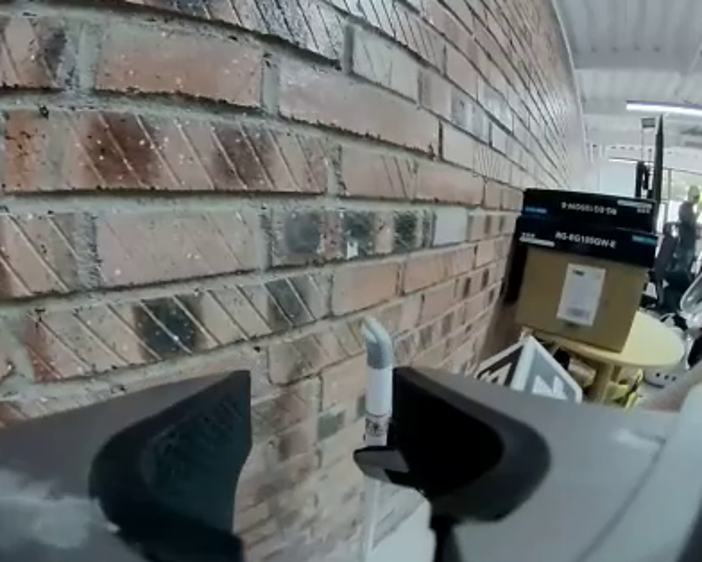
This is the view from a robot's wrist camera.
### does the broom at (376, 387) sit further than 57 cm away from the lens
No

### Find the difference in distance from the camera, the spot at (514, 240) versus the spot at (437, 122). Reply in plain English.
My estimate is 38.5 cm.

### Given the spot at (251, 364) and the spot at (151, 271), return the one farther from the camera. Reply in plain English.
The spot at (251, 364) sits farther back.

### What's the camera's distance to the spot at (448, 256)? Reply in plain English.
Somewhere near 42.0 cm.

### When you look at this picture and think about how far things are from the camera, which would you say is nearer, the spot at (217, 25) or the spot at (360, 385)? Reply in plain English.
The closer one is the spot at (217, 25).

